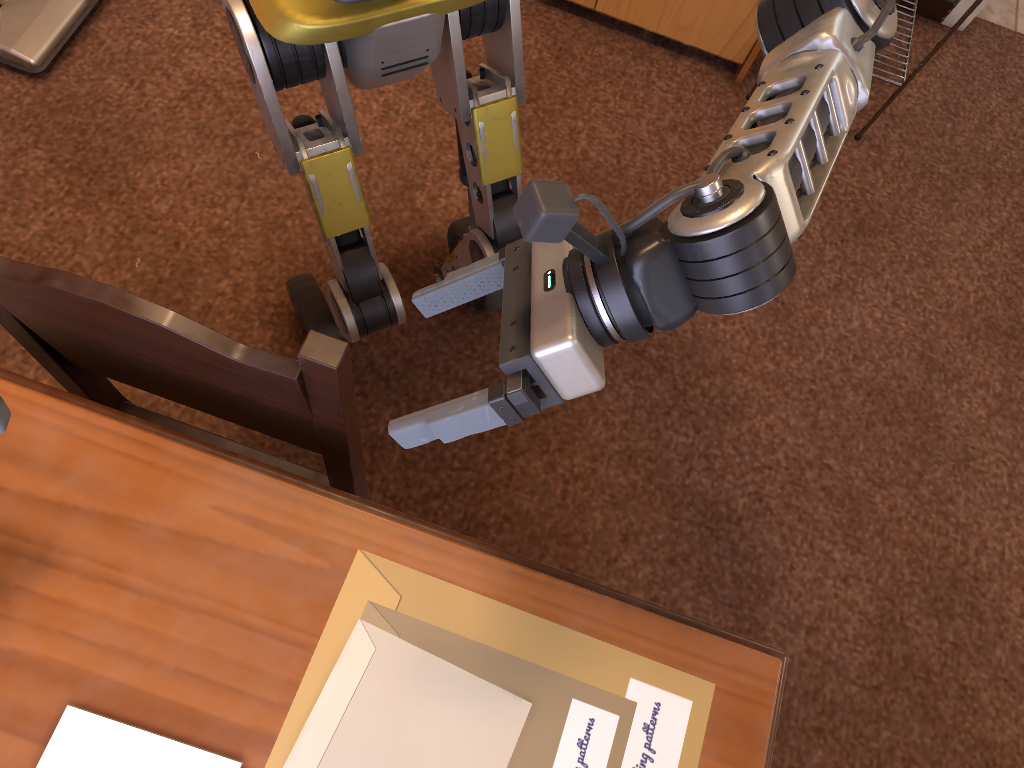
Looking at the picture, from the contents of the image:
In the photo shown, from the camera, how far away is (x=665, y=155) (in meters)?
1.83

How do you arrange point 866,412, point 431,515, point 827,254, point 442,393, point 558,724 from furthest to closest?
1. point 827,254
2. point 866,412
3. point 442,393
4. point 431,515
5. point 558,724

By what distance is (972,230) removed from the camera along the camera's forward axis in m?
1.88

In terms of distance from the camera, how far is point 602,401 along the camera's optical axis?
61.69 inches

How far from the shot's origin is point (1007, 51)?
2.14 metres

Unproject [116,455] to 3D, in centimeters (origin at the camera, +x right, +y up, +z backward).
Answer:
(-36.7, -6.6, -64.8)

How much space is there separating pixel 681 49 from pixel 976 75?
3.015 feet

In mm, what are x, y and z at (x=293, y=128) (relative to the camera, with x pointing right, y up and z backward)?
(-278, 325, -890)

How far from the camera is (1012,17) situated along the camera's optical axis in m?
2.20

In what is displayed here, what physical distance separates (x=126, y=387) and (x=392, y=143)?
0.83m

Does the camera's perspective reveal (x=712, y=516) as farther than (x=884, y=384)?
No

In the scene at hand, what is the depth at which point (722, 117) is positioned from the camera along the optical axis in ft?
6.23

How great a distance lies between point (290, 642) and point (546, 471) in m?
0.92

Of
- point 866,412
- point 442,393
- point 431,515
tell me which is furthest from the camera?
point 866,412

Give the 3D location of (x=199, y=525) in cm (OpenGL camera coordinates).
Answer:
(-28.5, -12.9, -63.7)

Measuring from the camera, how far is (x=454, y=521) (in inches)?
56.39

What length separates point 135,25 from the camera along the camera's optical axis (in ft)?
5.72

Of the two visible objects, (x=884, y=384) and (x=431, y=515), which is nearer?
(x=431, y=515)

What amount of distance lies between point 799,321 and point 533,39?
3.391 ft

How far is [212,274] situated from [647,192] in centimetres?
106.3

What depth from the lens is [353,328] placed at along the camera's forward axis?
1.04 m

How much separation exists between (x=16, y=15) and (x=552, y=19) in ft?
4.30

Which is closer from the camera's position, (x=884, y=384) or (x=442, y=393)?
(x=442, y=393)
